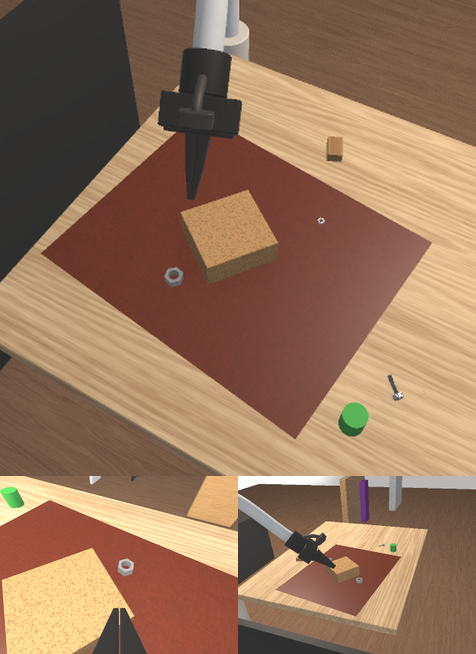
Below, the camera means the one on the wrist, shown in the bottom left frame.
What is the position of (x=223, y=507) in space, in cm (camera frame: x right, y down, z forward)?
(99.0, -54.9, 126.6)

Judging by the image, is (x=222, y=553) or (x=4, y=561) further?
(x=222, y=553)

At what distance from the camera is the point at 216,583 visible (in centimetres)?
22.9

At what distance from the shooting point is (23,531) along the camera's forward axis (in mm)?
287

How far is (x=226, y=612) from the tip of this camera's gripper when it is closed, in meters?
0.182

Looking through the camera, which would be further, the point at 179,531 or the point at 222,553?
the point at 179,531

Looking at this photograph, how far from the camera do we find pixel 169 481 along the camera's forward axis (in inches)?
78.86

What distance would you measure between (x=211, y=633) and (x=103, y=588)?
159 mm

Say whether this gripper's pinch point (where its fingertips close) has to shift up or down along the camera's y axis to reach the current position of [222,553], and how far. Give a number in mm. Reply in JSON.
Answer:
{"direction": "up", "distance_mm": 67}

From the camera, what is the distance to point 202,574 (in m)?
0.240

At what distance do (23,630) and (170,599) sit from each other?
0.623 feet

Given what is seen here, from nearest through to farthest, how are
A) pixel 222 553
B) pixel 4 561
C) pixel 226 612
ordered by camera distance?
pixel 226 612, pixel 4 561, pixel 222 553

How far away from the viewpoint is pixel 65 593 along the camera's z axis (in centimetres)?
15.4

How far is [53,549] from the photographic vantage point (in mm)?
259

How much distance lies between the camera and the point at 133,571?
23.7 cm

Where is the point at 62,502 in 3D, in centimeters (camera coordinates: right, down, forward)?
(-15.3, -16.9, 36.1)

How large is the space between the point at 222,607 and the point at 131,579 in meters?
0.146

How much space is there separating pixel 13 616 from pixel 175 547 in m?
0.280

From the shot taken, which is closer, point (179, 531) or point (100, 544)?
point (100, 544)

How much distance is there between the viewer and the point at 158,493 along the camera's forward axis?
175.1 cm

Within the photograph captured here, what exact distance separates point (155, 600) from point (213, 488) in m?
1.461

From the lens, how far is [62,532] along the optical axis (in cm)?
29.0

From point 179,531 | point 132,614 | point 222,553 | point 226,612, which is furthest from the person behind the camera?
point 179,531

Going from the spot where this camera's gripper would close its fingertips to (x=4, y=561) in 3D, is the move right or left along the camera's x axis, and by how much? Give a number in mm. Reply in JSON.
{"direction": "left", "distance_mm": 204}

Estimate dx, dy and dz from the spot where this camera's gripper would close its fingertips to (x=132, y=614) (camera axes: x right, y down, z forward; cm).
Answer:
(1.4, 0.9, 2.5)

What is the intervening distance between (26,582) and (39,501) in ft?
0.971

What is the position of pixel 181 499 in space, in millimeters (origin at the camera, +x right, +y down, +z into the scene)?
(798, -836, 1689)
